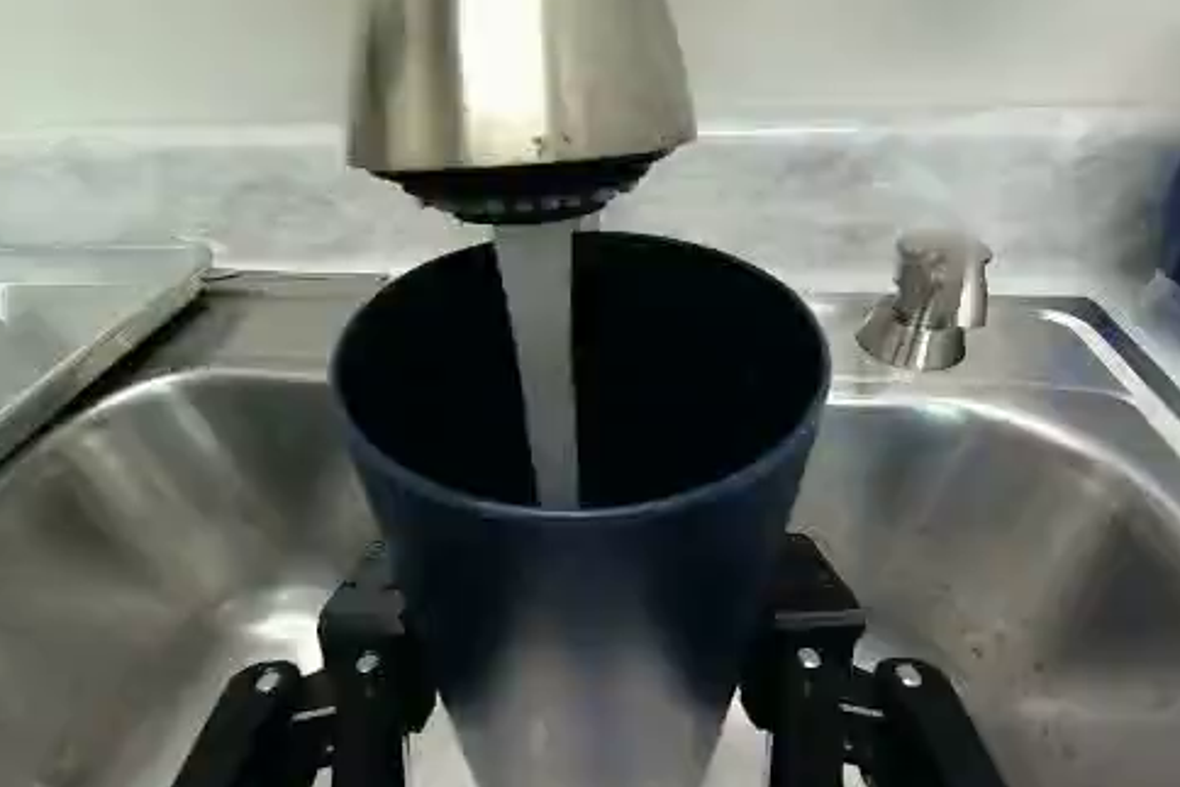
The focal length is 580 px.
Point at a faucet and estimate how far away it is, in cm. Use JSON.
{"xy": [513, 20], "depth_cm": 7.5}
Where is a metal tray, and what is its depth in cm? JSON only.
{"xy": [1, 349], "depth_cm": 36.8}
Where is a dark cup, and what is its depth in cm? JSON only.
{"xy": [574, 617], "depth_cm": 7.7}
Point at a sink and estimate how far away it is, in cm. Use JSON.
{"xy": [147, 517], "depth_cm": 34.0}
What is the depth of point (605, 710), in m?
0.09
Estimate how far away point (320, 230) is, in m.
0.41
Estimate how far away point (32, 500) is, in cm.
28.6
